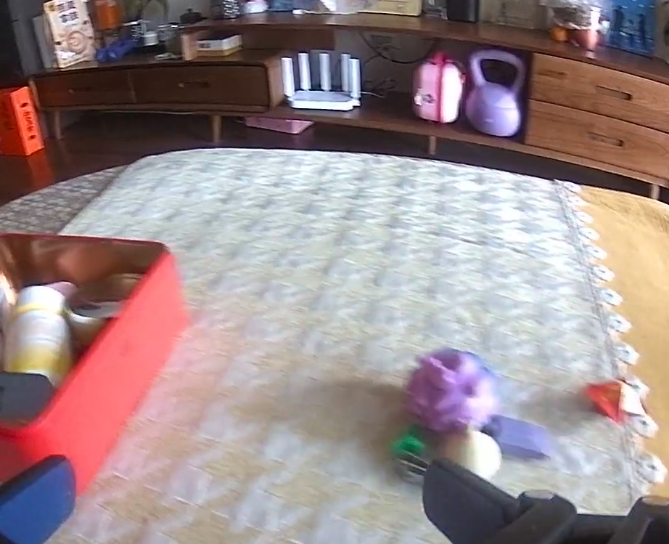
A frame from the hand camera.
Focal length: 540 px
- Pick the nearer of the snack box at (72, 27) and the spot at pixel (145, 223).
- Looks like the spot at pixel (145, 223).
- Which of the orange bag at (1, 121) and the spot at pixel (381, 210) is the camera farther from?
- The orange bag at (1, 121), it's more distant.
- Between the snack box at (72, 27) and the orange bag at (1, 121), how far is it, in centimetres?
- About 52.8 cm.
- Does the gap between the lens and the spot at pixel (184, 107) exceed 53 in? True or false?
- true
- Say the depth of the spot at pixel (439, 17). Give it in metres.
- About 1.701 m from the camera.
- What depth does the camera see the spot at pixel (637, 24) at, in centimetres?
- Roughly 147.5 cm.
